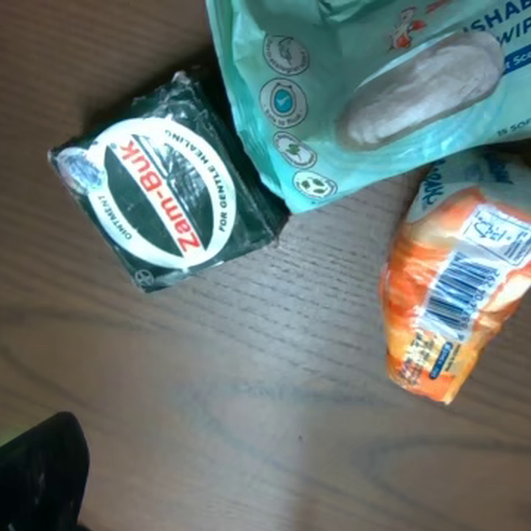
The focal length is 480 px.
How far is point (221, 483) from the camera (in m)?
0.28
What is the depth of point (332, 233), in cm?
18.9
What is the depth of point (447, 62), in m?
0.12
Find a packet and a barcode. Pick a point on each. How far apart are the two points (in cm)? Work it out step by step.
Packet: pixel (484, 238), depth ≈ 12.6 cm
Barcode: pixel (468, 280), depth ≈ 13.3 cm
Offset across the image ≈ 1.2 cm
Depth offset = 13.3 − 12.6 = 0.7 cm
Straight-line distance = √(offset across the image² + depth offset²) = √(1.2² + 0.7²) = 1.4 cm
